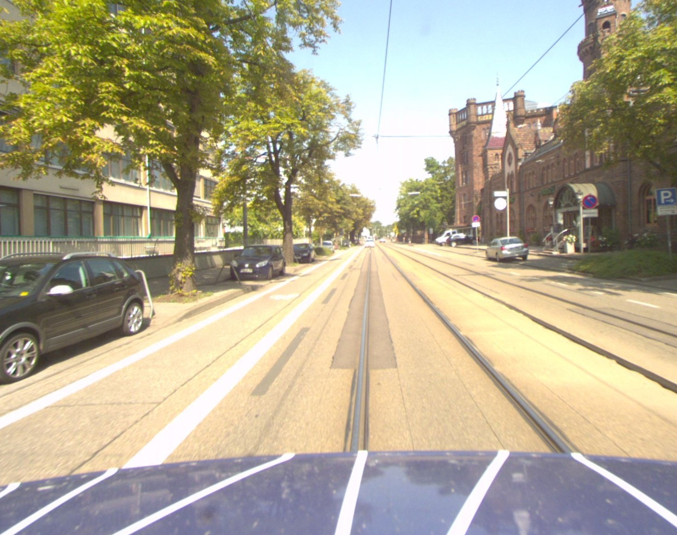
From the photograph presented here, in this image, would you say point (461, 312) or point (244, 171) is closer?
point (461, 312)

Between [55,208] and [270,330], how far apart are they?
23.6 m

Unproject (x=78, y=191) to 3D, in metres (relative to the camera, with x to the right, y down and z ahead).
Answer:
(-15.91, -4.76, 26.64)

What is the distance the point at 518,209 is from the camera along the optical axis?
39784 mm

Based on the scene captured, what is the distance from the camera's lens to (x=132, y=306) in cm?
803

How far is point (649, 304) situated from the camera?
936cm

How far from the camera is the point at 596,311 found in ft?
27.5

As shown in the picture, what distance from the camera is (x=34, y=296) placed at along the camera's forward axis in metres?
5.89

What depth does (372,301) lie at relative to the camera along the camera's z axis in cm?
1096

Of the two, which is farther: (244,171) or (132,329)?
(244,171)

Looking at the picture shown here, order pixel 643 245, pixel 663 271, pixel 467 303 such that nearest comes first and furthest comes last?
pixel 467 303
pixel 663 271
pixel 643 245

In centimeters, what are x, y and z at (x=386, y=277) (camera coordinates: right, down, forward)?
(209, 39, 1734)

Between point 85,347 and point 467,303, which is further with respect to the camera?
point 467,303

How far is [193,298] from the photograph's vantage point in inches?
458

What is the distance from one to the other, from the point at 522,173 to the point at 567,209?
15.1 meters

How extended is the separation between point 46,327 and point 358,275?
13.8m

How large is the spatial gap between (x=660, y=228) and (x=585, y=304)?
15.8m

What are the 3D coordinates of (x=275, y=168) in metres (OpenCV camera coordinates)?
(-3.75, -6.12, 25.49)

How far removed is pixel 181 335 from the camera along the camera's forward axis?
8394 mm

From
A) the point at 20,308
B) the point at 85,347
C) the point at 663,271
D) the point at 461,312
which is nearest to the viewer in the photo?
the point at 20,308

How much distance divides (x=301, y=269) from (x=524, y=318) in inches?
677

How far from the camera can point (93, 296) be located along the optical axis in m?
6.79

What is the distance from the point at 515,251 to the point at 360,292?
573 inches
